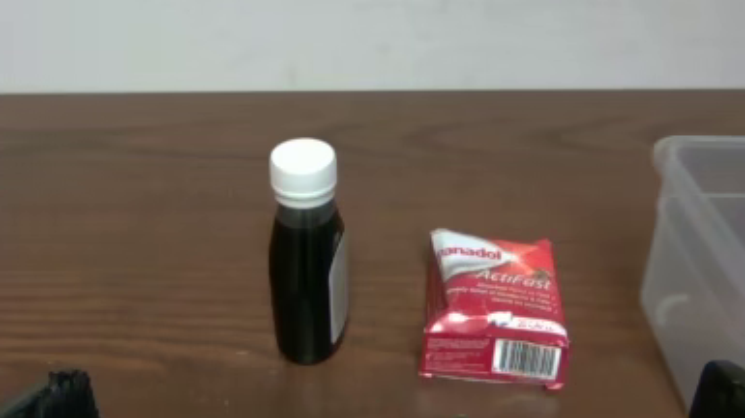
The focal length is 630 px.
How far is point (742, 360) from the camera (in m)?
0.256
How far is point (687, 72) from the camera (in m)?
0.616
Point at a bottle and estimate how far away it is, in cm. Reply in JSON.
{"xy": [308, 277], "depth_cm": 29.2}
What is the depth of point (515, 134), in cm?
54.4
